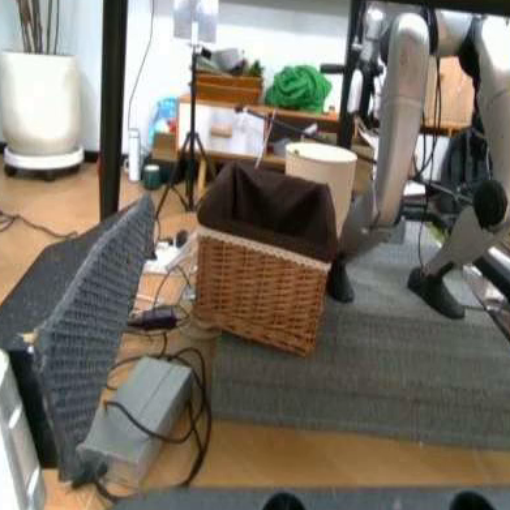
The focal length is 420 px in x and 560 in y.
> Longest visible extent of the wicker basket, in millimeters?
roughly 291 mm
